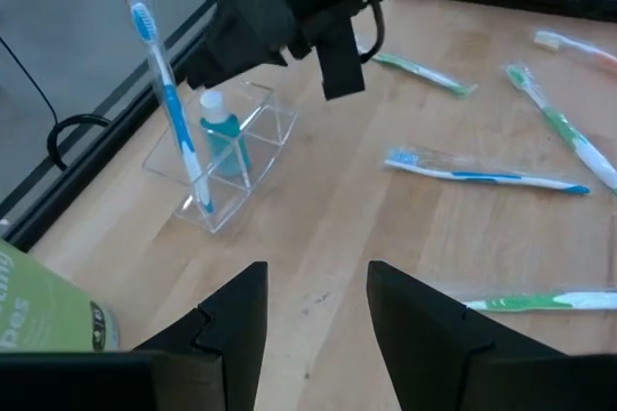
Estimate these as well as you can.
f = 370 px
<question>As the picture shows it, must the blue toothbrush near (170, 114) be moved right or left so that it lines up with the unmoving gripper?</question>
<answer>right</answer>
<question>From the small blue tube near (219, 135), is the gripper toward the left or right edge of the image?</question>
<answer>right</answer>
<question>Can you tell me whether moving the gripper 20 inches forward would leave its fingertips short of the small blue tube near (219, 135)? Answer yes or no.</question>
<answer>no</answer>
